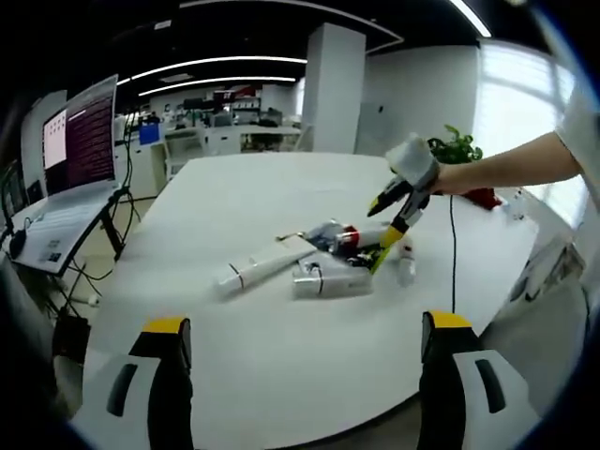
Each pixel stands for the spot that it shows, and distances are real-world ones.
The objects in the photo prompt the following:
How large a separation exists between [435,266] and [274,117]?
4.029m

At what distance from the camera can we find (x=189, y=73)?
3612mm

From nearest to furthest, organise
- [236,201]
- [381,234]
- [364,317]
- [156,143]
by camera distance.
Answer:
[364,317] → [381,234] → [236,201] → [156,143]

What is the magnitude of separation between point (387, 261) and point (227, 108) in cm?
538.6

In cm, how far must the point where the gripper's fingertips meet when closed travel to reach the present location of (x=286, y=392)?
14.0

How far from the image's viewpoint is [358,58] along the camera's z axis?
2191mm

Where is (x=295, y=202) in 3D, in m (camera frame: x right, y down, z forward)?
(-0.023, -0.061, 0.550)

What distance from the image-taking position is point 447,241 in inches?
17.30

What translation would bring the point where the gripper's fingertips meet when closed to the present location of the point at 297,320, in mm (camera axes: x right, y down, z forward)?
(-6, 79, 125)

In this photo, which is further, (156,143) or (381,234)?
(156,143)

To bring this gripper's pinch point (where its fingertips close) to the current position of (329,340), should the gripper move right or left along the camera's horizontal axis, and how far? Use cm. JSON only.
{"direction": "right", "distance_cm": 3.5}

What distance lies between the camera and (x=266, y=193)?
23.34 inches

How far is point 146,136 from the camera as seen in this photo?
5.774 ft

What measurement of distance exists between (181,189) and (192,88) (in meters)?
5.590

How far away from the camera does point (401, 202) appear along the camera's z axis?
62.3 cm

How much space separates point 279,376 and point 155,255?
0.329 meters

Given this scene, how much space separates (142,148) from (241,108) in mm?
3489

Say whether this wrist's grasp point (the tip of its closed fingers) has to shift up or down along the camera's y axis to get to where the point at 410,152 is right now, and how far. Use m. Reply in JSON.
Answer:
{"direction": "up", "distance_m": 0.162}

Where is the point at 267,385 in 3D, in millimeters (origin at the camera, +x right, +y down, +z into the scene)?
(-41, 180, 166)

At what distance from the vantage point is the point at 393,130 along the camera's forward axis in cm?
283.9

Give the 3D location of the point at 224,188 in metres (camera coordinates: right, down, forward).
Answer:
(-0.262, -0.118, 0.610)

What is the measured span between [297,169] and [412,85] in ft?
9.531

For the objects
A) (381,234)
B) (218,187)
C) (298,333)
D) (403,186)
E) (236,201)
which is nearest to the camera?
(298,333)

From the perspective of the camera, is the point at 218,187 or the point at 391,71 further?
the point at 391,71

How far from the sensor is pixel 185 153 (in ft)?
5.207

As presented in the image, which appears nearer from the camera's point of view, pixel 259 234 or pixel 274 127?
pixel 259 234

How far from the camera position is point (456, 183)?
10.32 inches
